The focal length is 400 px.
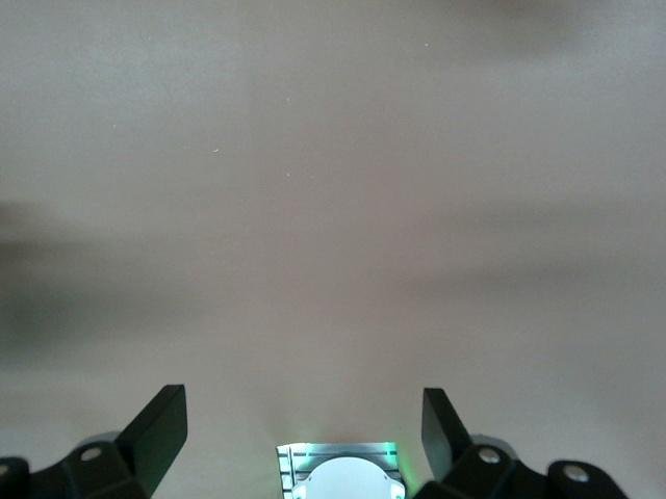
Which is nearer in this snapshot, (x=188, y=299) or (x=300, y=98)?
(x=300, y=98)

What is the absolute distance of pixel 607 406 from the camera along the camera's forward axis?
2.039 ft

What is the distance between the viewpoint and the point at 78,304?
58.9 centimetres

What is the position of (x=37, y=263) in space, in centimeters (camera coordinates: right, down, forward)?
(-42.5, 1.8, 57.0)

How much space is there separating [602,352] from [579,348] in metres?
0.036

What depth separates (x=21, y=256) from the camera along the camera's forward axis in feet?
1.859

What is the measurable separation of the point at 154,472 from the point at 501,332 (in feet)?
1.811

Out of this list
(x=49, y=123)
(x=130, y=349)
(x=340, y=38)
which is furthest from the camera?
(x=130, y=349)

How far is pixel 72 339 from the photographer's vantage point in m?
0.608

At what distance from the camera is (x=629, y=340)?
0.584m

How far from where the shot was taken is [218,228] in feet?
1.795

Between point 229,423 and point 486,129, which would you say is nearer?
point 486,129

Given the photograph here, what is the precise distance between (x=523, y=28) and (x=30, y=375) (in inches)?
33.52

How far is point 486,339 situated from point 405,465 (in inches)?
10.38

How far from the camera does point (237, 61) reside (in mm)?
480

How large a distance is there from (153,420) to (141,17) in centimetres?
50.5

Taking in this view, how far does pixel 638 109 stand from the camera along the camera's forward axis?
1.592ft

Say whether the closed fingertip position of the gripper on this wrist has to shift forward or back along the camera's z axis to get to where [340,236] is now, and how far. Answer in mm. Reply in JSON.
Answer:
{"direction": "forward", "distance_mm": 382}

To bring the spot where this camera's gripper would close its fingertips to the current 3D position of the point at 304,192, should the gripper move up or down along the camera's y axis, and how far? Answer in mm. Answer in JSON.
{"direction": "up", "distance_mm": 136}

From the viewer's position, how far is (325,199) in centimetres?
53.1

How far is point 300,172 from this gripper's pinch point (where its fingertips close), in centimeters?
39.3

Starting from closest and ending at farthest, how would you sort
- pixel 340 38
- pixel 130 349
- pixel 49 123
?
pixel 340 38 → pixel 49 123 → pixel 130 349

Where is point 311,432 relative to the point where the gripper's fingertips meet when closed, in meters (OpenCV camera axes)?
(-0.028, 0.237, 0.489)

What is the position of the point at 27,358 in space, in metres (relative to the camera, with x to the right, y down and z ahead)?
(-0.479, 0.167, 0.620)

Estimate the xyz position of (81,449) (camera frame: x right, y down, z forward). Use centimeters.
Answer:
(-6.8, 5.3, 10.7)

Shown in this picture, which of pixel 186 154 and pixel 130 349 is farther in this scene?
pixel 130 349

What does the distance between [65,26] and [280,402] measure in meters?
0.581
